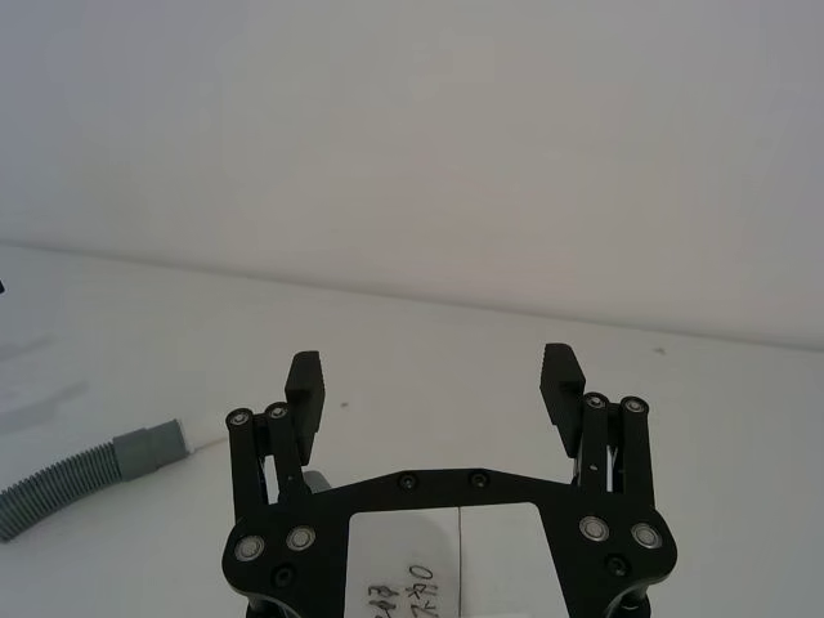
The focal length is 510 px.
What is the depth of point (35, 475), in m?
0.264
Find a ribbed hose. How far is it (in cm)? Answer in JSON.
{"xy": [65, 480], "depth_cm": 26.8}
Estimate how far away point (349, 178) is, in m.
0.446
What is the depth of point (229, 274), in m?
0.524
